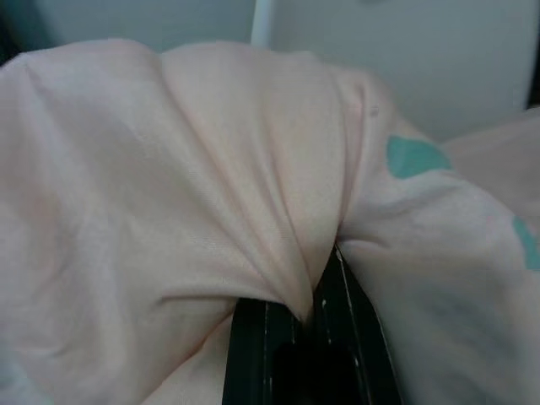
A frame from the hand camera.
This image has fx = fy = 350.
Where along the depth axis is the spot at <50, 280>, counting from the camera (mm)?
84 mm, roughly.
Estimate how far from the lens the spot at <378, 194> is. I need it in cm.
About 8.4 cm.
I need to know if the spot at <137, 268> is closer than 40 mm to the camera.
No.
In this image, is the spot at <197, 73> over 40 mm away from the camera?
Yes.
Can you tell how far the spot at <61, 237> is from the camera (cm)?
Close to 8.5 cm.
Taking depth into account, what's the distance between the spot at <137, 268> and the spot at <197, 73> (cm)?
That's roughly 5.5 cm.
